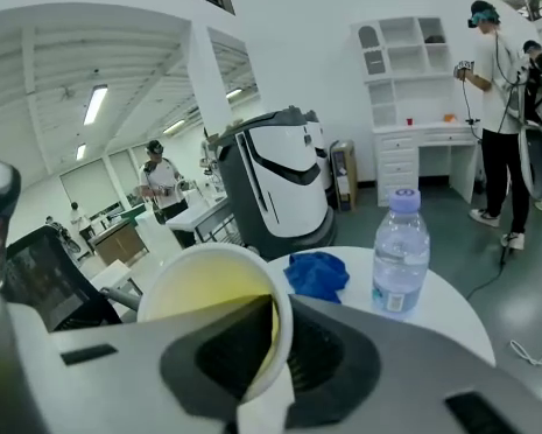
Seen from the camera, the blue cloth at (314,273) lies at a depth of 1.0 ft.
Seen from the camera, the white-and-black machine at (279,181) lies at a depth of 3.5 ft.
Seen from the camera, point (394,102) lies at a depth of 4.3 ft.
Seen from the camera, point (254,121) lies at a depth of 3.2 ft.
